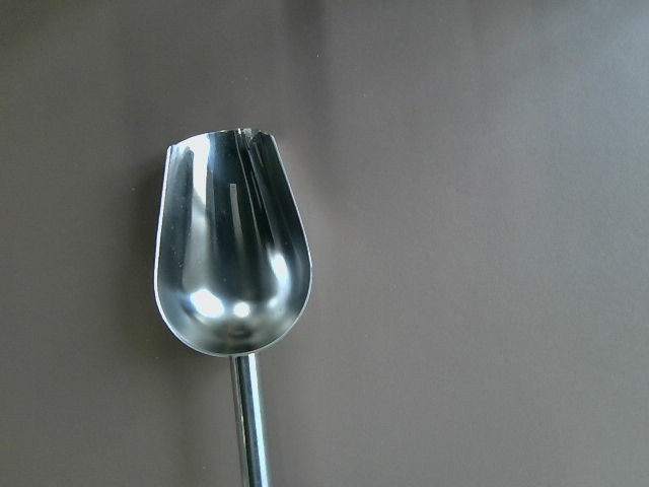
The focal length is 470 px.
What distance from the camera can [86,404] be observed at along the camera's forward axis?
1.083 ft

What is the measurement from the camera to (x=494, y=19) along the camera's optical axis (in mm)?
307

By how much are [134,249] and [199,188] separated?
68mm

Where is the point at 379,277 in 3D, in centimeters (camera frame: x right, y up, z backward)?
(3.7, -2.4, -31.9)

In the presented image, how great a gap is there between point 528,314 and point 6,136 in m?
0.377

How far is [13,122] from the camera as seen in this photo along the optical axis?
0.321 metres

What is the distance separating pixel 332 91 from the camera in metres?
0.313

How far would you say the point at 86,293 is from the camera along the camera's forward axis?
12.82 inches

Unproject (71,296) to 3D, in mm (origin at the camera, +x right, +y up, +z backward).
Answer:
(-177, -38, -326)

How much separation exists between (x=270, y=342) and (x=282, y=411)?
0.071m

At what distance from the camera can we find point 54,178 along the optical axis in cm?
32.2

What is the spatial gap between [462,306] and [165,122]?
0.778 ft

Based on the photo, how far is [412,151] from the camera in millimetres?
314

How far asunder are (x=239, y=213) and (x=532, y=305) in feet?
0.672

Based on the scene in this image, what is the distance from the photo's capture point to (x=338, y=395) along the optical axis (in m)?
0.324

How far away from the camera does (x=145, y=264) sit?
32.4 cm

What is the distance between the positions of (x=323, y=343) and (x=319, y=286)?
0.039 meters

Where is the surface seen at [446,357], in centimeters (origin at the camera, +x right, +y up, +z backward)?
(8.3, -7.9, -32.1)
